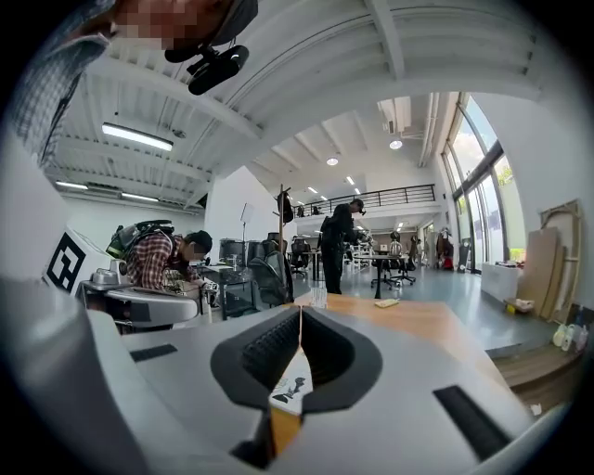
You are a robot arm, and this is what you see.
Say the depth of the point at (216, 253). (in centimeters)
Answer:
289
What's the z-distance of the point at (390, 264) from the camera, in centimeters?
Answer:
251
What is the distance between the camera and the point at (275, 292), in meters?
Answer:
1.05
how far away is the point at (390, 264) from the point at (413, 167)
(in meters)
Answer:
4.71
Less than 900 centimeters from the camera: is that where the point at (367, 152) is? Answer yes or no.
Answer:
yes
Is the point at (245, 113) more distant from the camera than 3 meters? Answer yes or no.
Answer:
no
